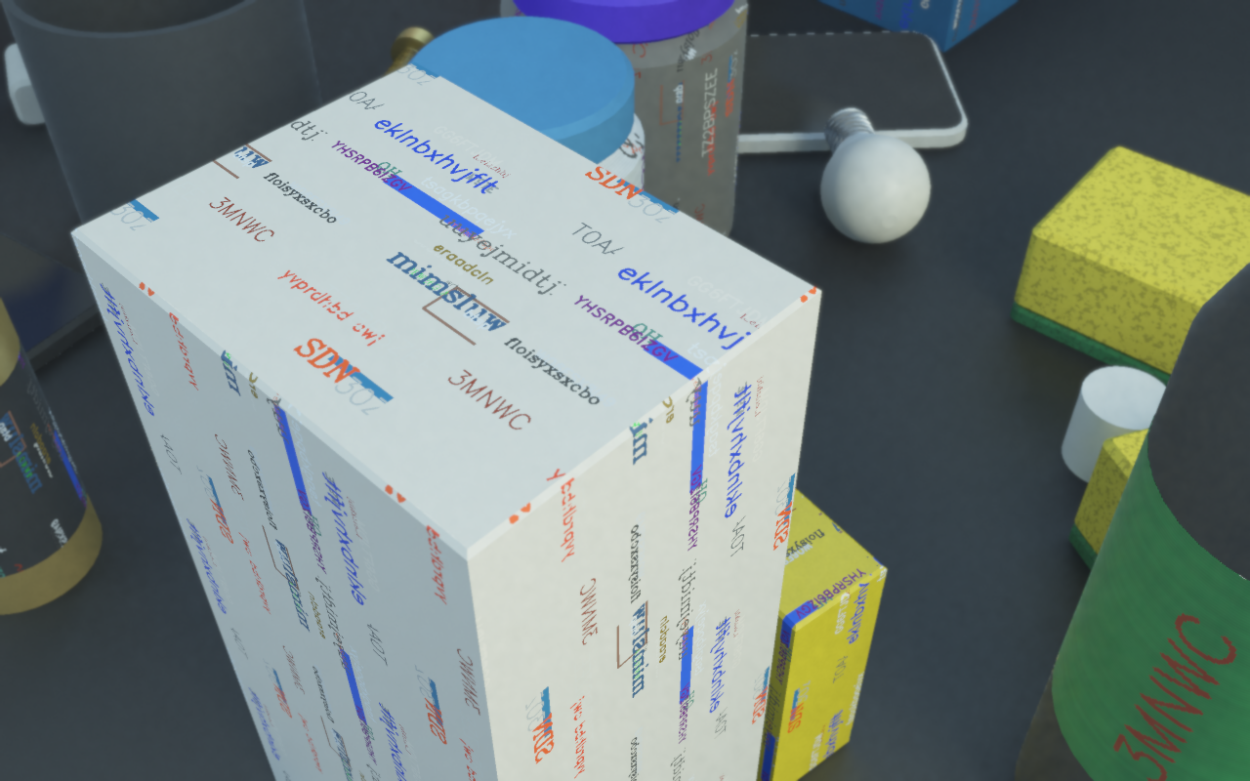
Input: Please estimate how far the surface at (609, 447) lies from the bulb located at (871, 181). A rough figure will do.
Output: 29 centimeters
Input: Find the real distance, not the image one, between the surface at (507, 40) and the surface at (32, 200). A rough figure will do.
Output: 23 centimeters
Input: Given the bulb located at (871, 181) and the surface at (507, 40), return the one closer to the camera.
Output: the surface at (507, 40)
